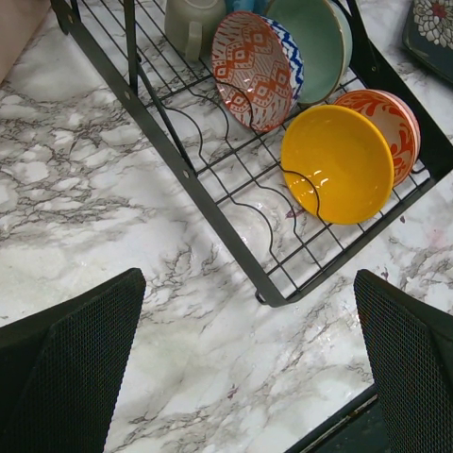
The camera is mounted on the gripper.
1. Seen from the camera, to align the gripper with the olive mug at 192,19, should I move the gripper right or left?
left
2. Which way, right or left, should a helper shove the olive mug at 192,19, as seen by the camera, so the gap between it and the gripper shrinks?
right
